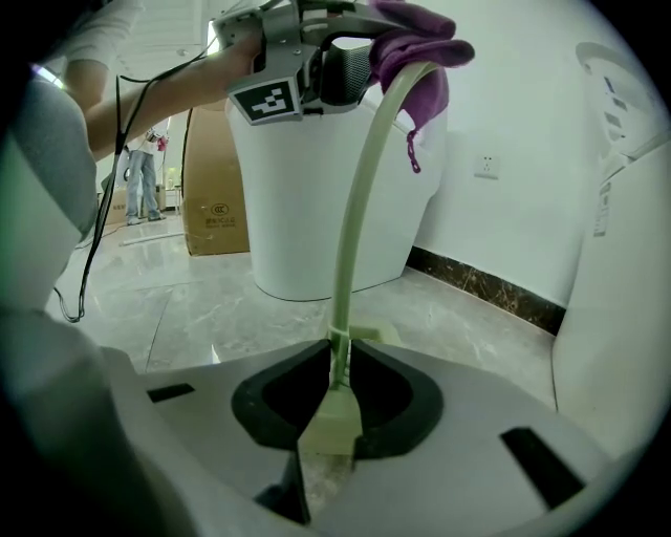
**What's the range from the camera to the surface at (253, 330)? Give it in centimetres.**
It's 22.8 centimetres away.

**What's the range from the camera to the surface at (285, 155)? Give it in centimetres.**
It's 21.2 centimetres away.

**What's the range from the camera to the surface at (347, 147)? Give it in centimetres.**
It's 22.7 centimetres away.

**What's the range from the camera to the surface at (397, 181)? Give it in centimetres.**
It's 32.6 centimetres away.

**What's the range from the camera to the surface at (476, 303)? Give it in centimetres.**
It's 41.4 centimetres away.

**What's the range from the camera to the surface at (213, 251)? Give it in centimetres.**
It's 50.1 centimetres away.

